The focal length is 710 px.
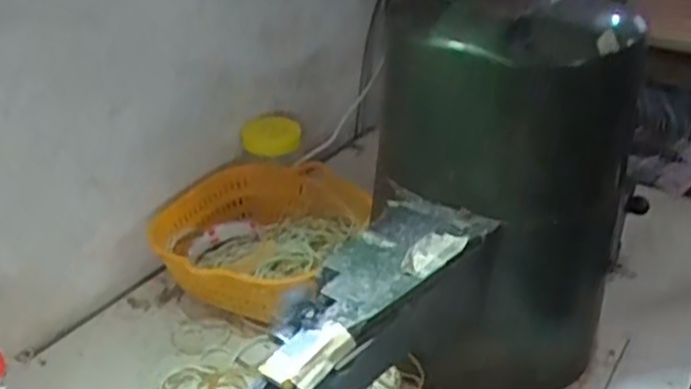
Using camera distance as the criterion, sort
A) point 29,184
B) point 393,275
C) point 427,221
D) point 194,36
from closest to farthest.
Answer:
point 393,275, point 427,221, point 29,184, point 194,36

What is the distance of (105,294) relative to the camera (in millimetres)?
722

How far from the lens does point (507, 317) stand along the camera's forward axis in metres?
0.655

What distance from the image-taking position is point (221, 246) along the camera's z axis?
0.719 metres

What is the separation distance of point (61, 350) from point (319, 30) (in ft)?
1.751

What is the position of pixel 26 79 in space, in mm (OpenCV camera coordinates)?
(-263, -95, 589)

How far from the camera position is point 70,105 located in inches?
25.43

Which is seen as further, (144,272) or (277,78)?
(277,78)

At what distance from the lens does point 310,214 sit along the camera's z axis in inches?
31.17

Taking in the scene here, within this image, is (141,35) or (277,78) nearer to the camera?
(141,35)

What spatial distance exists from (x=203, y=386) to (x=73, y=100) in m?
0.281

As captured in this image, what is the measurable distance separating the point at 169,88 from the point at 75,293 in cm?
22.7

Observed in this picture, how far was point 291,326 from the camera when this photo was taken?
43.4cm

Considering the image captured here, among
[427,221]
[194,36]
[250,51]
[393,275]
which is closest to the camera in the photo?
[393,275]

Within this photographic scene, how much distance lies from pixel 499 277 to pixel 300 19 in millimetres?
517

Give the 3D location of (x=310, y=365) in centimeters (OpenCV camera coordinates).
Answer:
(-2.0, 9.9, 41.4)

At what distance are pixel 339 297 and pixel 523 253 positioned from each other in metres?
0.189

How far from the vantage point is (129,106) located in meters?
0.706

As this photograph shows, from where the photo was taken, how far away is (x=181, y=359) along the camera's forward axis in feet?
2.165

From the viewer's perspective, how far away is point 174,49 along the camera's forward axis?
73.0 centimetres

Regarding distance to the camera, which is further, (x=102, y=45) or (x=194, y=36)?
(x=194, y=36)

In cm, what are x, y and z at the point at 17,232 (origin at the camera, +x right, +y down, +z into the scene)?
(-29.0, 3.4, 63.0)

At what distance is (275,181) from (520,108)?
325 mm
